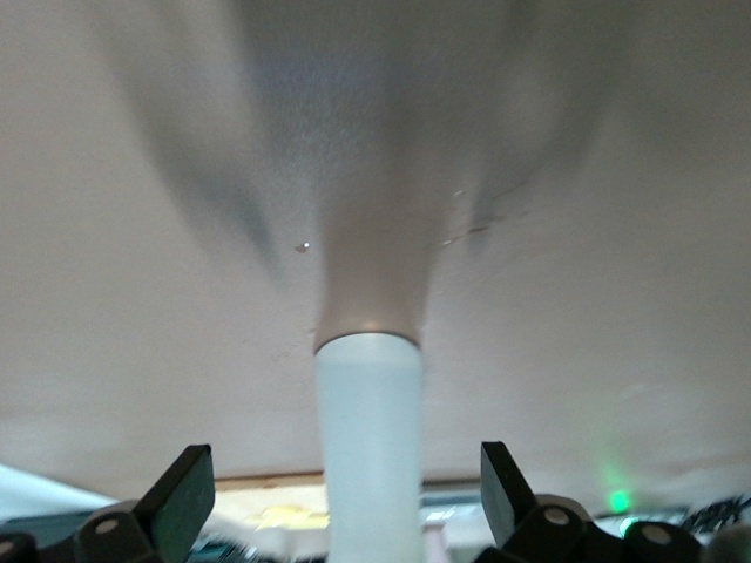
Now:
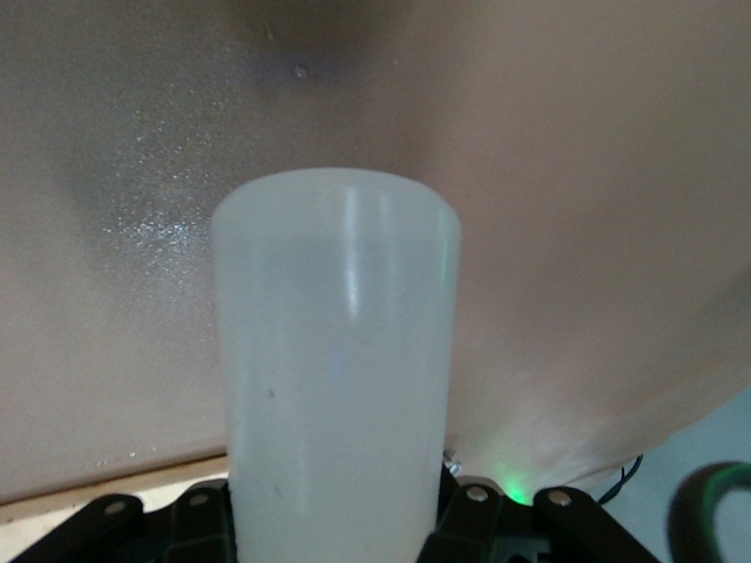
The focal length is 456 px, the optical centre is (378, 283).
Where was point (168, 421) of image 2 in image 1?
[302, 459]
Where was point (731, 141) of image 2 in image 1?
[706, 357]
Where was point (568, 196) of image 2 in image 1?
[554, 386]
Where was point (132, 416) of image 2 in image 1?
[282, 457]
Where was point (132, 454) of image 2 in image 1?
[284, 468]
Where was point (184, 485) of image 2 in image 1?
[314, 486]
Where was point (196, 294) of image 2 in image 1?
[309, 424]
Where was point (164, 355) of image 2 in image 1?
[296, 440]
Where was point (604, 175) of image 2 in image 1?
[582, 377]
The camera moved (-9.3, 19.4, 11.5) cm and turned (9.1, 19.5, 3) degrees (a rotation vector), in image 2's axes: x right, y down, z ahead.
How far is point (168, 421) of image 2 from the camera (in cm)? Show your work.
Match in image 1: (302, 459)
Lens distortion: small
With the camera's turn undone = (302, 459) rotated by (-9.1, -19.5, -3) degrees = (124, 589)
Parallax in y = 589 - 421 = 168 px
Pixels from centre = 589 - 283 = 306 px
Depth = (focal length * move down - pixels from centre * move ahead) / parallax = (456 * 19.4 - 306 * 11.5) / 168 = (8846.4 - 3519) / 168 = 5327.4 / 168 = 31.7 cm
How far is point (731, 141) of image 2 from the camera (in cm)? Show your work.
Match in image 1: (706, 357)
Lens distortion: small
With the camera's turn undone = (706, 357) rotated by (-9.1, -19.5, -3) degrees = (522, 405)
Parallax in y = 405 - 141 = 264 px
Pixels from centre = 405 - 283 = 122 px
Depth = (focal length * move down - pixels from centre * move ahead) / parallax = (456 * 19.4 - 122 * 11.5) / 264 = (8846.4 - 1403) / 264 = 7443.4 / 264 = 28.2 cm
